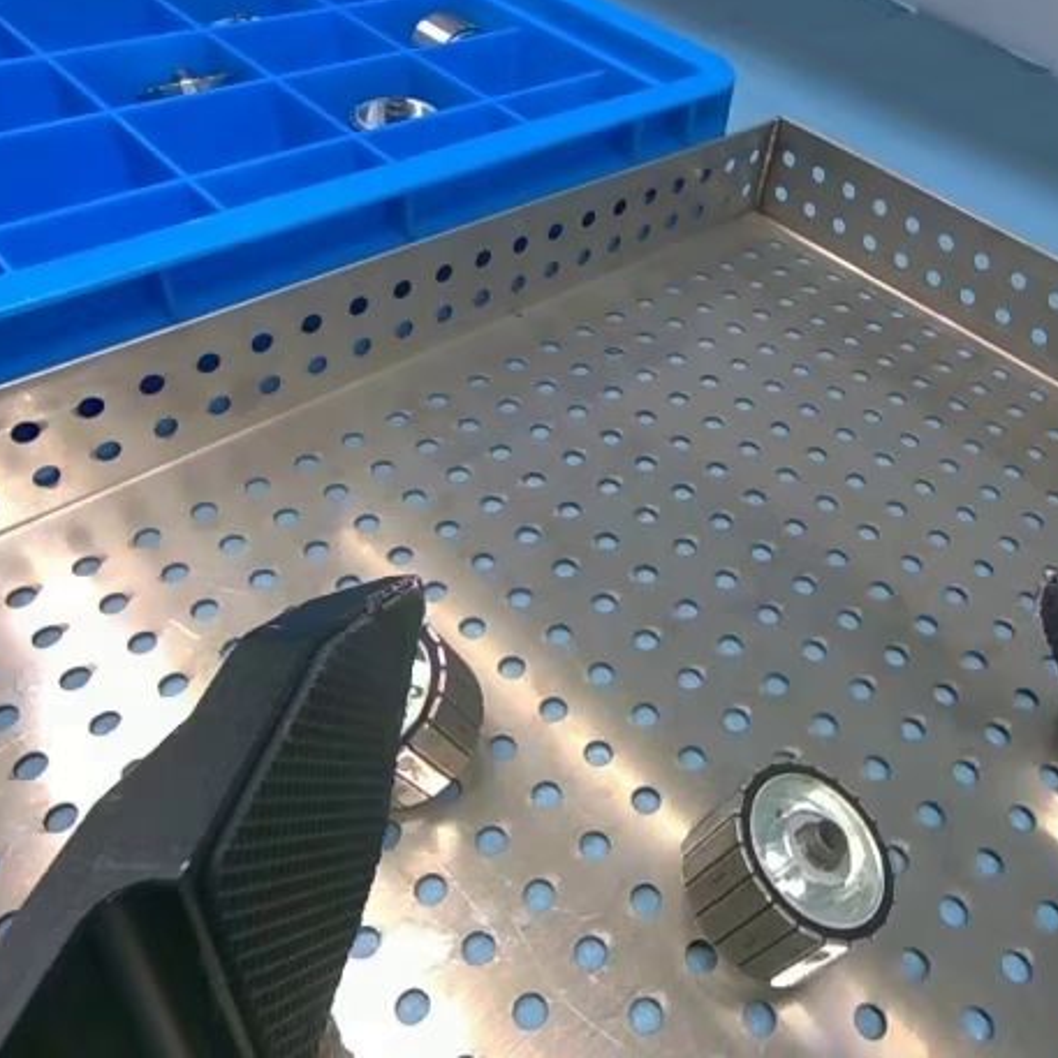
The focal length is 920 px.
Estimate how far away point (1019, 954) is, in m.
0.205
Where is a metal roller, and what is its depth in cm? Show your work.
Pixel: (788, 883)
Opposite edges: (707, 934), (865, 816)
Size in the image = sqrt((865 - 707)^2 + (934 - 816)^2) = 197 px
True size: about 4.1 cm
Depth = focal length * true size / size in the image = 920 * 4.1 / 197 = 19.1 cm
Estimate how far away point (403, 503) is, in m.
0.274
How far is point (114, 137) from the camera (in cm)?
32.6
